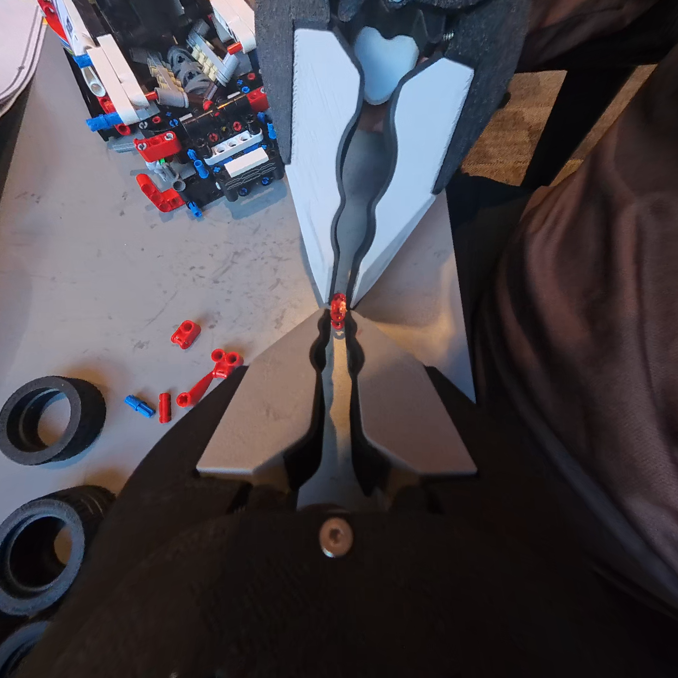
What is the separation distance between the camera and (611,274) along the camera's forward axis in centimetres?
14.9

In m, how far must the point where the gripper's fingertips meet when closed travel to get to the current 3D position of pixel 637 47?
0.32

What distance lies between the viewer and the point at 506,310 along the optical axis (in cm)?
20.9

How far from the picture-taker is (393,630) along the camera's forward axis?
0.04m

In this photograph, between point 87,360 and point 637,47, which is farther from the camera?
point 637,47

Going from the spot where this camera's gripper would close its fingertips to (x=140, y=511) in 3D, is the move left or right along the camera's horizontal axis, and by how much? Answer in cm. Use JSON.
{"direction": "left", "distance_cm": 3.9}

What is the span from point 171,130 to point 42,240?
11.0 cm

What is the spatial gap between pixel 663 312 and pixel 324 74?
0.18 meters

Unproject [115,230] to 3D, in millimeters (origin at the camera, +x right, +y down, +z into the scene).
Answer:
(-144, -70, 183)

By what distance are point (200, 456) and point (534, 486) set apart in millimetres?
75

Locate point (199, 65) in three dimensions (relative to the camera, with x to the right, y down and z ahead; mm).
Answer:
(-86, -170, 177)

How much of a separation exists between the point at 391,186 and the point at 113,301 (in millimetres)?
171

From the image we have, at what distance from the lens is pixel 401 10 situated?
0.323ft

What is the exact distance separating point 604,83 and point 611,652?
0.42 meters

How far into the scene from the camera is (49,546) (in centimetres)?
13.4

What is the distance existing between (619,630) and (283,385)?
3.17 inches

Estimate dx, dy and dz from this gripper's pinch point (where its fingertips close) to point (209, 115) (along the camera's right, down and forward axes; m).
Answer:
(-0.073, -0.111, 0.008)

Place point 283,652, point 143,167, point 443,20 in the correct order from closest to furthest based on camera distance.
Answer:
point 283,652
point 443,20
point 143,167

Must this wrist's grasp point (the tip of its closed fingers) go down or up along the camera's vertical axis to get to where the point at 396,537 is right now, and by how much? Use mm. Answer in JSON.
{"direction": "down", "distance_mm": 50}

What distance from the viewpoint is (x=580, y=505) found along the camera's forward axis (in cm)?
17.8

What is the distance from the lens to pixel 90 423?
144 millimetres

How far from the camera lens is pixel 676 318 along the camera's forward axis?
127 millimetres

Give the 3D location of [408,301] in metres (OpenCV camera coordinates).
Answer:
(0.041, -0.022, 0.167)

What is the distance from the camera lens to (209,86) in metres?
0.17

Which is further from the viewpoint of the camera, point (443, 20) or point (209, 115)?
point (209, 115)

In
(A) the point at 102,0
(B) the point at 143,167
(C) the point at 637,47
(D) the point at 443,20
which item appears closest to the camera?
(D) the point at 443,20

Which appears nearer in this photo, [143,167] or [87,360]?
[87,360]
